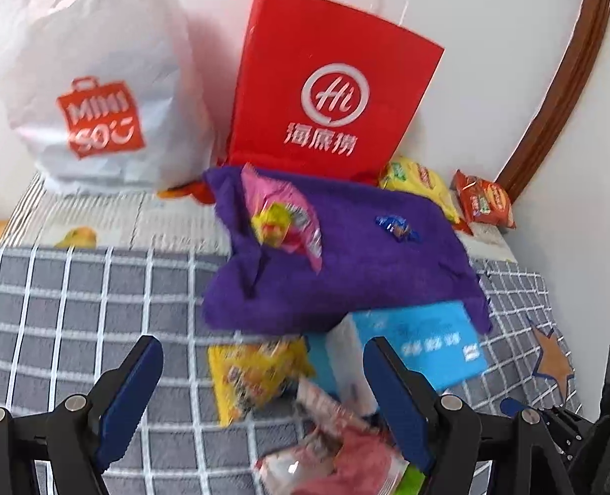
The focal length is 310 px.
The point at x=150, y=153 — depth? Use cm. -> 29.7
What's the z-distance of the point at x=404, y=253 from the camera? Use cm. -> 41.5
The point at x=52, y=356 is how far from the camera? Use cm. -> 18.2
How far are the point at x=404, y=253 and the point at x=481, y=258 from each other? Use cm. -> 18.6
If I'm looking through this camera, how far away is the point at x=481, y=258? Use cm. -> 47.9
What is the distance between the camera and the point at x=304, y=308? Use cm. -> 26.6
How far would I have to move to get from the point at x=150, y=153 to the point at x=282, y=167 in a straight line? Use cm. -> 17.6
